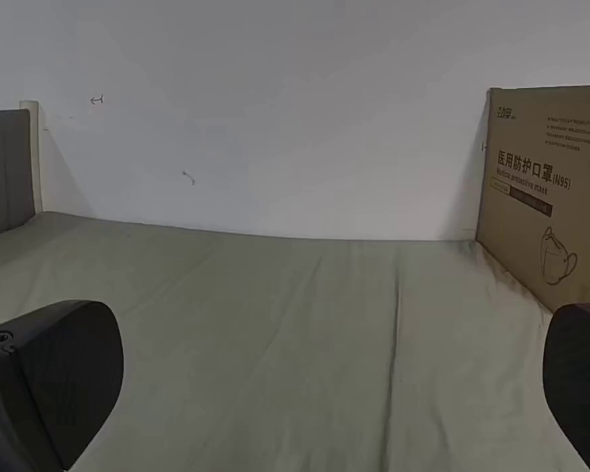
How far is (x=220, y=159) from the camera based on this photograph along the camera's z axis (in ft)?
3.66

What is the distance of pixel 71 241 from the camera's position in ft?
3.23

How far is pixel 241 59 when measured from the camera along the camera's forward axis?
39.55 inches

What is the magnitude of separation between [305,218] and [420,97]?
0.50m

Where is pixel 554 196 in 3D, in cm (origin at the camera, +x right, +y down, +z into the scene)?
(57.2, -5.6, 71.5)

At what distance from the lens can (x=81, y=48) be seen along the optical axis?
1.02 metres

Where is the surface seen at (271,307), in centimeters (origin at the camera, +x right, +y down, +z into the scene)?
(-4.8, 14.8, 78.1)

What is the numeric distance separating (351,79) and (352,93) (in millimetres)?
41

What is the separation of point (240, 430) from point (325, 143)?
82.0 cm

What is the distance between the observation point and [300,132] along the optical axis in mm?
1071

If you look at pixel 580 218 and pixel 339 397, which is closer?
pixel 339 397

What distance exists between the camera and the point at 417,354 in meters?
0.63

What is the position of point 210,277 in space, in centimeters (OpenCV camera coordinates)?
(-19.7, 10.1, 89.0)

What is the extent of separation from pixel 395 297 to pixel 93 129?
103.6cm

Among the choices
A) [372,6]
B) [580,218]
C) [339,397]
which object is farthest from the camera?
[372,6]

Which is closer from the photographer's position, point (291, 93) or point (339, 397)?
point (339, 397)

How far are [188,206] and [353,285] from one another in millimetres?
588

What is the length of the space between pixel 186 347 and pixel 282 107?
2.339ft

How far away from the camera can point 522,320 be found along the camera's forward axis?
2.269 ft

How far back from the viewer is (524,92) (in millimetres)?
815

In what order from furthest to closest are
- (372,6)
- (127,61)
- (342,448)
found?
(127,61)
(372,6)
(342,448)

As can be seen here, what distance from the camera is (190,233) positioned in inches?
45.00
